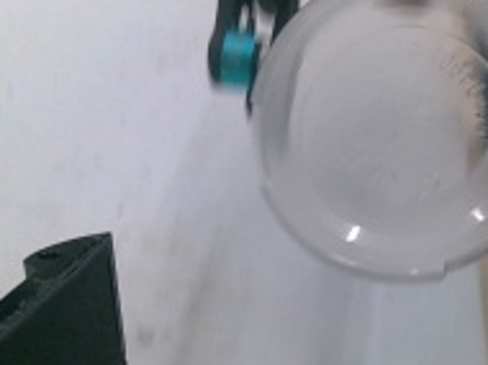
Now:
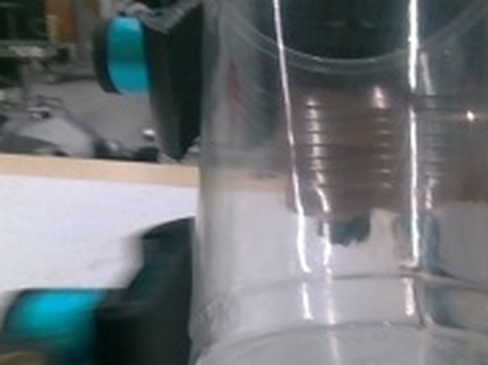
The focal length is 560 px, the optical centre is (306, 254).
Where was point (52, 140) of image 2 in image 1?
out of view
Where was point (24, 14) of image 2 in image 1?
out of view
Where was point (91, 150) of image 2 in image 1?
out of view
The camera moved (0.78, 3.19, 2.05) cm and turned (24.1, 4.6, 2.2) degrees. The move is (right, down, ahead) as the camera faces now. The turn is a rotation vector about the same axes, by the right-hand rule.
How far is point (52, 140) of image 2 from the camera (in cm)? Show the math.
Same point in image 1: out of view, so can't triangulate
Estimated depth ≈ 183.8 cm
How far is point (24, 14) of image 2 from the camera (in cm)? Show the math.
Same point in image 1: out of view, so can't triangulate
Estimated depth ≈ 339.9 cm
